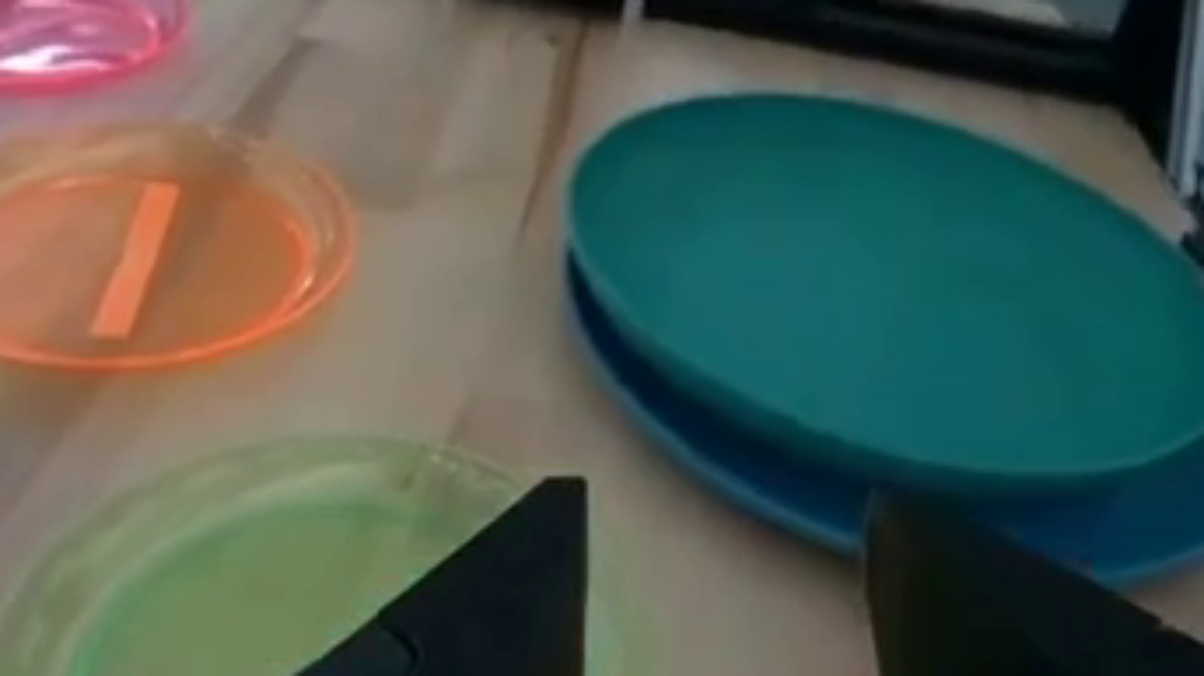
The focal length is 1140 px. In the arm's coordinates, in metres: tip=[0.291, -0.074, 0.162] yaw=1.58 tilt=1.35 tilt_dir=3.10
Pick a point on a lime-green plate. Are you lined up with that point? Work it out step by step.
Lime-green plate: pixel (267, 597)
Going straight down, the gripper lands: below the image
Gap right in the image ≈ -0.078 m
Gap up in the image ≈ 0.136 m
Image right, in the arm's axes = (cos(yaw), sin(yaw)) = (cos(1.58), sin(1.58)) = (-0.009, 1.000)
Image up, in the arm's axes = (-sin(yaw), cos(yaw)) = (-1.000, -0.009)
Move = gap right × image right + gap up × image up = -0.078 × (-0.009, 1.000) + 0.136 × (-1.000, -0.009) = (-0.135, -0.079) m
Goal = tip + move = (0.291, -0.074) + (-0.135, -0.079) = (0.156, -0.153) m
Distance to move = √((-0.135)² + (-0.079)²) = 0.156 m
Lined up (within 0.02 m)? 0.156 ≥ 0.02, so no
